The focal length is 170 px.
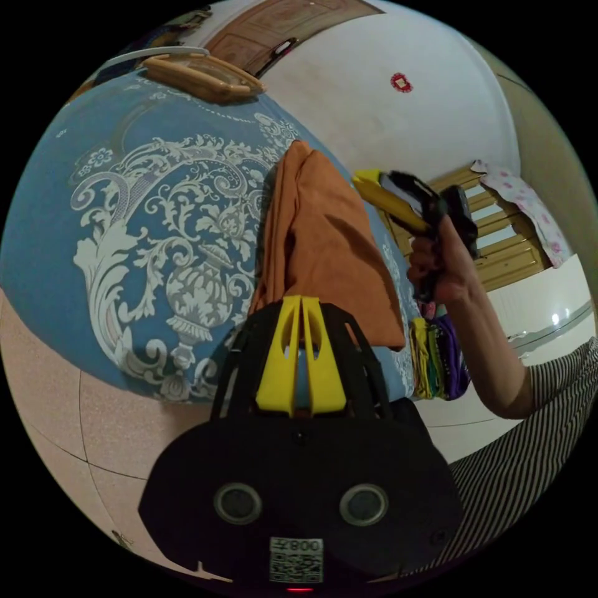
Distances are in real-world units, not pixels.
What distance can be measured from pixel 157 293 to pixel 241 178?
10.55 inches

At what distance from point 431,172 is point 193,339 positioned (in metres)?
3.67

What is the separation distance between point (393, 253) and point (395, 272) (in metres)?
0.23

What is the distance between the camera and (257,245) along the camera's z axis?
26.7 cm

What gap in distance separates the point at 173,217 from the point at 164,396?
214mm

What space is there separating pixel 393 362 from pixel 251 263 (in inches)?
24.06

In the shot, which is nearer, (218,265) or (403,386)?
(218,265)

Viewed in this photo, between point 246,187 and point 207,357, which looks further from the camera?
point 246,187

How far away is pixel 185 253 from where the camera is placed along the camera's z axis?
179 millimetres

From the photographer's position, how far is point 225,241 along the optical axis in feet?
0.74

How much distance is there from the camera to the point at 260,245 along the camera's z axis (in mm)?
271

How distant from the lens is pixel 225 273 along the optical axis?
214 millimetres

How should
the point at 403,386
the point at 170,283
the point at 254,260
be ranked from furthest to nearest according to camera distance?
the point at 403,386 → the point at 254,260 → the point at 170,283

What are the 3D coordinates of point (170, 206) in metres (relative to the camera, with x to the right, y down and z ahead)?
(-0.173, -0.129, 0.169)

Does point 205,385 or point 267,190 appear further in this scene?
point 267,190

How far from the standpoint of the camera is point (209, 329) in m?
0.18

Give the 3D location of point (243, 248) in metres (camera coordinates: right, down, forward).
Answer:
(-0.087, -0.084, 0.245)

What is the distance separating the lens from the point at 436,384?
675 mm

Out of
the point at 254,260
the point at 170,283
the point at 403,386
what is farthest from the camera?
the point at 403,386

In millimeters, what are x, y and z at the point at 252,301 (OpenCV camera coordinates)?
(-67, -5, 235)

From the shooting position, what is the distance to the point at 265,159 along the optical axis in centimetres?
34.3

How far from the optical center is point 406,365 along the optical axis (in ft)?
2.31

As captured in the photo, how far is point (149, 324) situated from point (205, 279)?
85 millimetres
